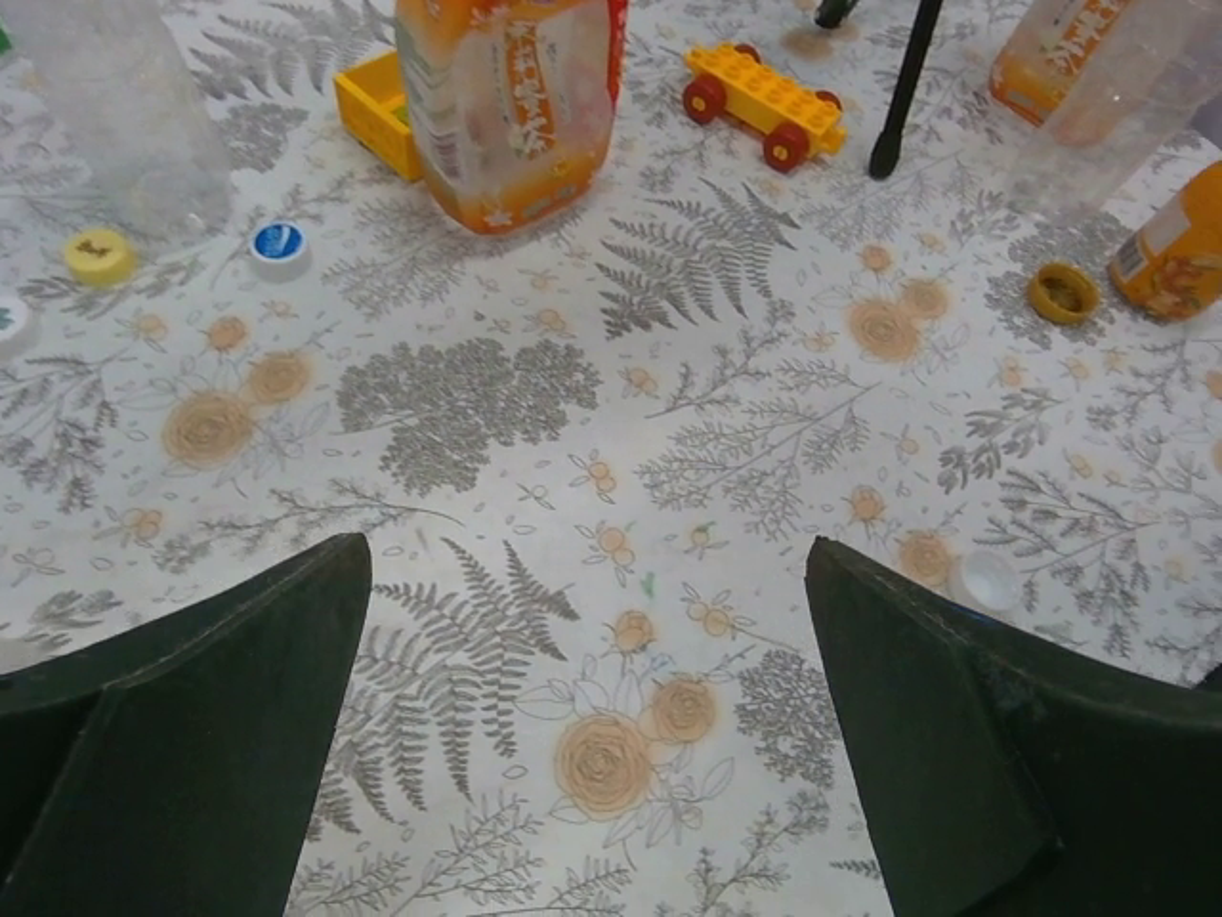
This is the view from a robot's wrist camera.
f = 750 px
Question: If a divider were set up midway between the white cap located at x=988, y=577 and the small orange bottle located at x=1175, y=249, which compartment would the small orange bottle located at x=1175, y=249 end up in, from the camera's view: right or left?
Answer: right

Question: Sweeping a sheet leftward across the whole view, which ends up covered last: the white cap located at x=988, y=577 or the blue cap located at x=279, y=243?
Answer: the blue cap

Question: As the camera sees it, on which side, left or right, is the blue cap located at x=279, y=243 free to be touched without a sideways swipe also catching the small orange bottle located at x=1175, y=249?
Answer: left

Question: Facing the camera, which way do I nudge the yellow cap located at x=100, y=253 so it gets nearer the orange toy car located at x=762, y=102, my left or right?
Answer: left

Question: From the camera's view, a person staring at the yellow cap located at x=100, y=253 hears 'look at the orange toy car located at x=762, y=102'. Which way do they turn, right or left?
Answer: right

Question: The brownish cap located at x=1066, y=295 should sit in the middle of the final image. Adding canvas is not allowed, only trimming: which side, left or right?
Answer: left

